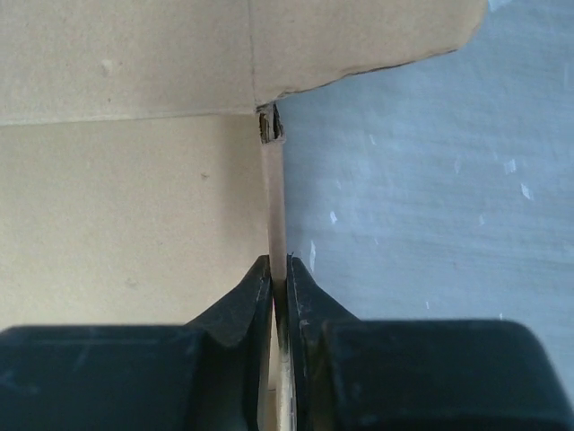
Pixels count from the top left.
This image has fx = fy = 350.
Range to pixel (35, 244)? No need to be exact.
0.18m
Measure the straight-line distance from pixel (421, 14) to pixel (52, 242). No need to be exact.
0.20m
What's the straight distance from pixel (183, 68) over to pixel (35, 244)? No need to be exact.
0.12m
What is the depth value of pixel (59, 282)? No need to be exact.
0.19m
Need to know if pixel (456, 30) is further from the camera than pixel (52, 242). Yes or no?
No
